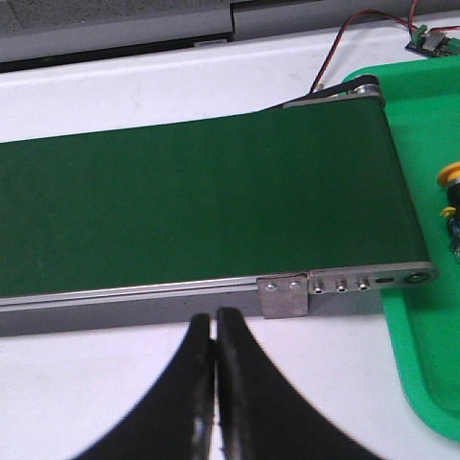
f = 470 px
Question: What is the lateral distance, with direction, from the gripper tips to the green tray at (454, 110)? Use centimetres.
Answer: 22.4 centimetres to the right.

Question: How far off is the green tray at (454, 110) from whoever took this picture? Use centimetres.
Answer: 45.0 centimetres.

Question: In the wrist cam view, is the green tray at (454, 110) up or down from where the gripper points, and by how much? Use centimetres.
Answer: 0.9 centimetres up.

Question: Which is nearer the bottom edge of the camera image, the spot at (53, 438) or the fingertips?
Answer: The spot at (53, 438).

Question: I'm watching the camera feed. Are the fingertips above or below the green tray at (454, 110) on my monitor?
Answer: Below.

